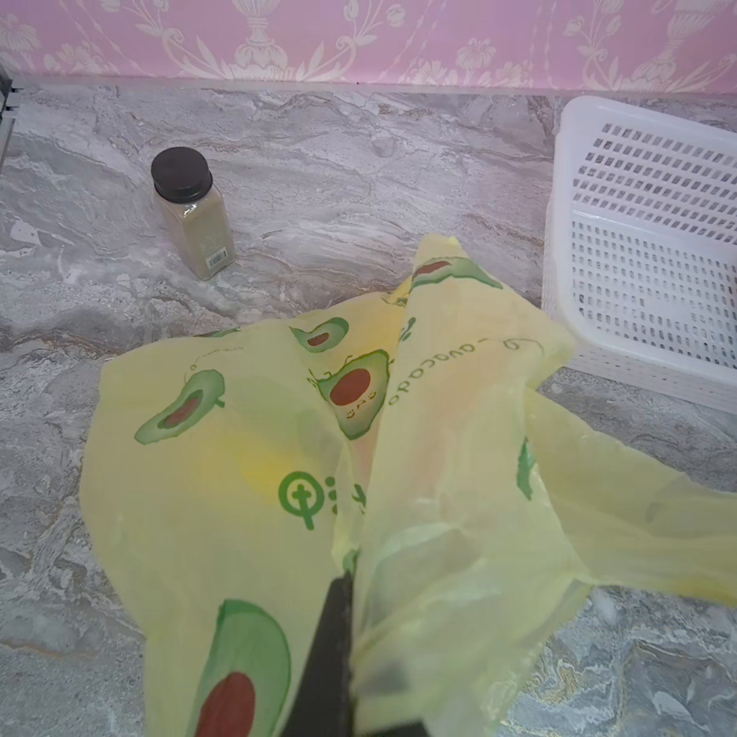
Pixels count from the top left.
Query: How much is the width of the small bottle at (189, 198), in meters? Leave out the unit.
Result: 0.05
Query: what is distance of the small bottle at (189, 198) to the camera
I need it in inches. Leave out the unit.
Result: 13
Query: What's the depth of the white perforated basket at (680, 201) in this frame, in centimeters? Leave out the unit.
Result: 46
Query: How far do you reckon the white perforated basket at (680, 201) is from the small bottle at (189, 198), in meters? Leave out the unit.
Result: 0.51
